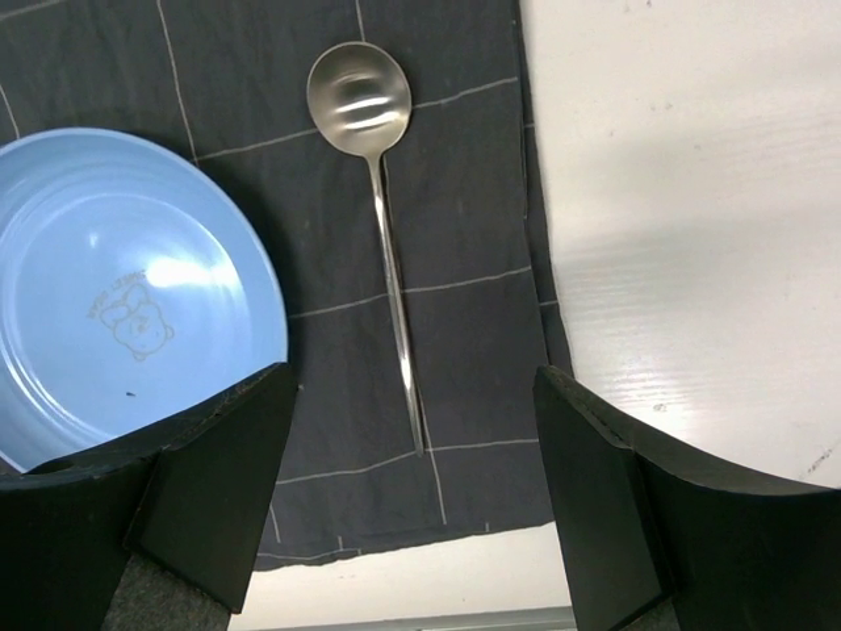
The lateral offset of the spoon from the gripper fingertips is 3 centimeters to the left.
The left-right offset of the blue plate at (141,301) with respect to the end effector is 16 centimeters to the left.
In the pointing direction, the distance still to close between the jaws and the blue plate is 11 centimeters.
The fingertips would draw even with the spoon after a forward move of 15 centimeters.
